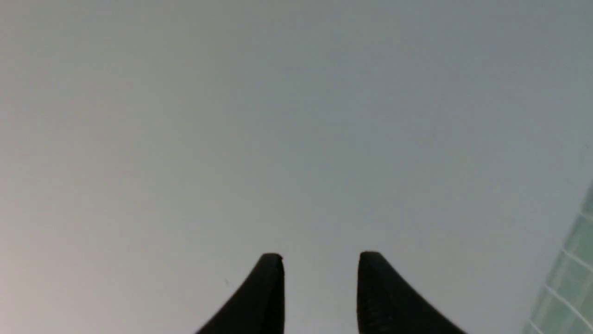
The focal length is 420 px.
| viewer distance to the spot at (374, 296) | 9.7 centimeters |
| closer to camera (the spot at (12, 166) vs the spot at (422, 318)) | The spot at (422, 318) |
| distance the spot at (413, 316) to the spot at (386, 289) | 1.2 centimeters |
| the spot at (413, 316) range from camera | 8.2 centimeters |
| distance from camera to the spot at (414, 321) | 8.0 centimeters |
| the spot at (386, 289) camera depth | 9.3 centimeters |
